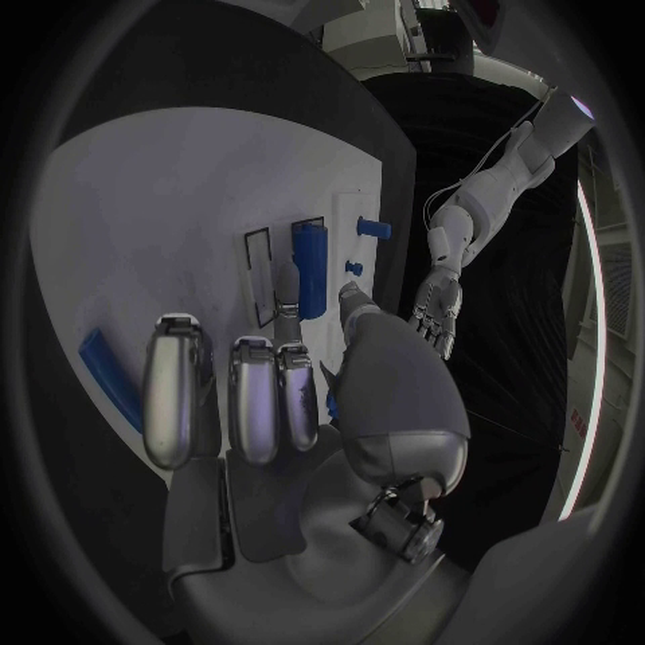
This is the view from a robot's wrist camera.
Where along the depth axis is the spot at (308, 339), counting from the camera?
That's 0.202 m.
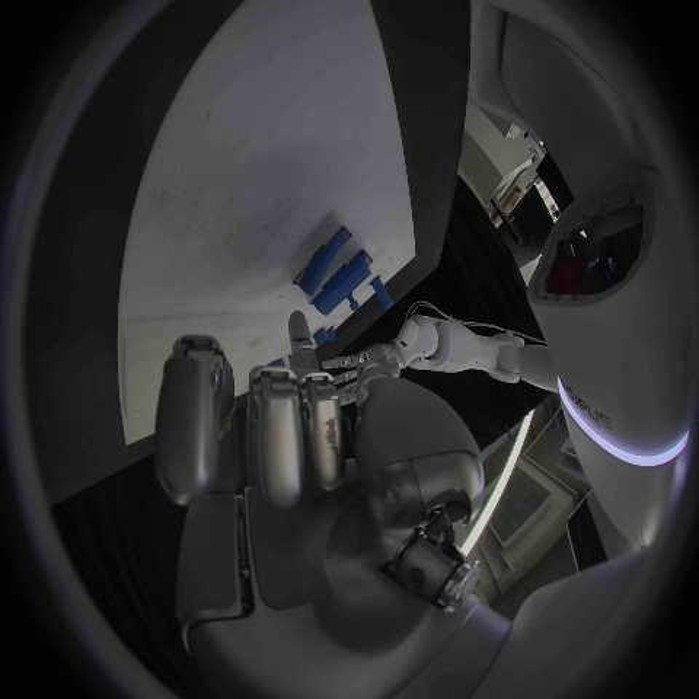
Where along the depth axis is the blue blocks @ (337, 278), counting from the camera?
That's 0.179 m.
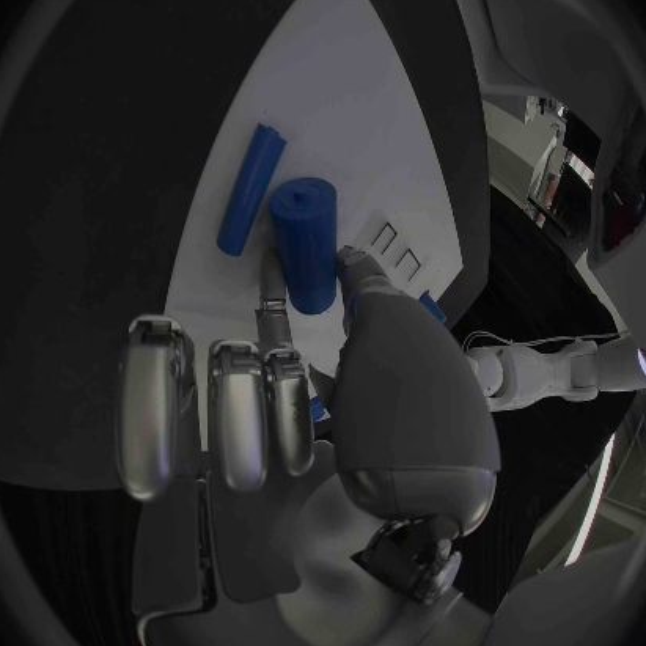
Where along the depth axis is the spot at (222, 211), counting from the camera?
That's 0.092 m.
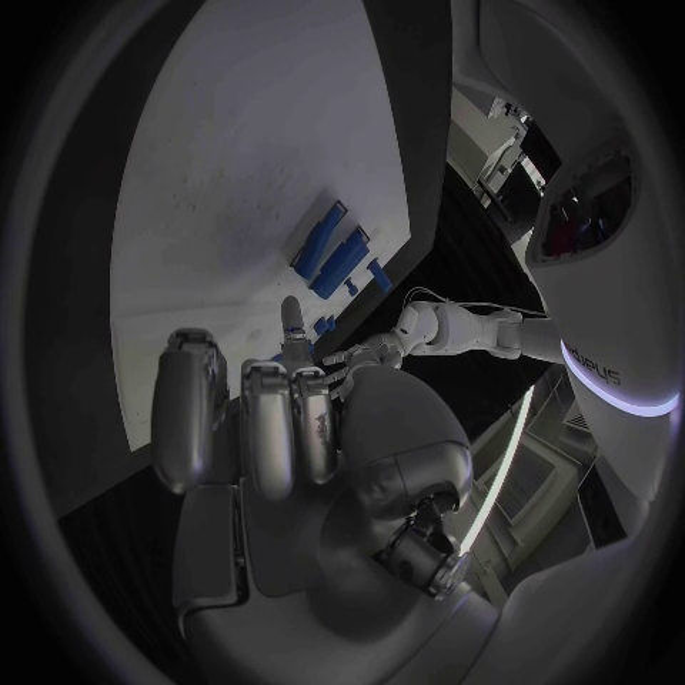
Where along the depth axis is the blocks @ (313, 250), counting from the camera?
That's 0.141 m.
